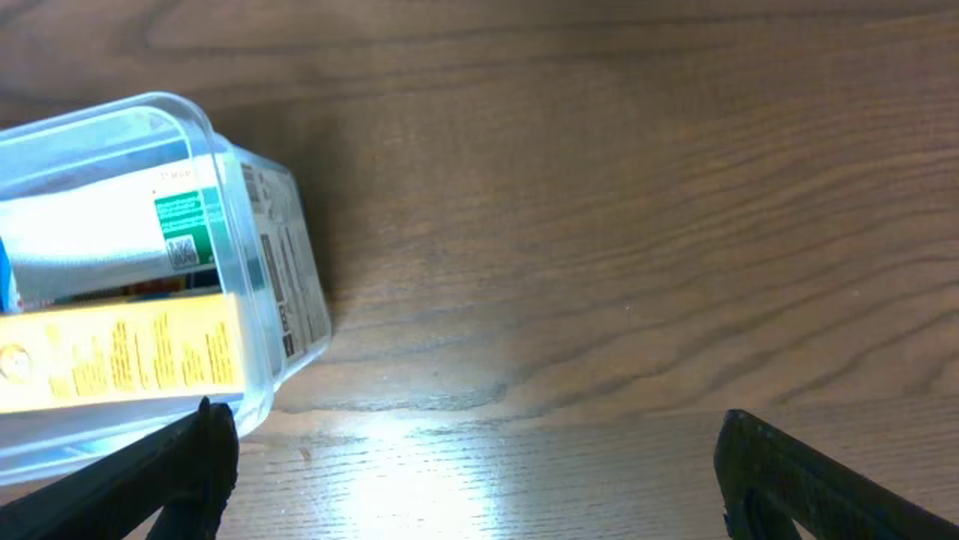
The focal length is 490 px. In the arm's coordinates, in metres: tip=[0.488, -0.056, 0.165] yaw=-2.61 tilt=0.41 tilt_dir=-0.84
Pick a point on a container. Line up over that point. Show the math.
Container: at (141, 203)
Where the gripper would land: (502, 324)
Error right in the picture ~ -0.142 m
Error up in the picture ~ 0.057 m
Picture right, in the arm's axes = (cos(yaw), sin(yaw)) = (cos(-2.61), sin(-2.61)) = (-0.862, -0.507)
Picture up, in the arm's axes = (-sin(yaw), cos(yaw)) = (0.507, -0.862)
Move = error right * picture right + error up * picture up = -0.142 * (-0.862, -0.507) + 0.057 * (0.507, -0.862) = (0.151, 0.023) m
Goal = tip + move = (0.488, -0.056) + (0.151, 0.023) = (0.639, -0.033) m
Distance to move = sqrt(0.151**2 + 0.023**2) = 0.153 m
Lined up before moving (within 0.02 m)? 0.153 >= 0.02, so no
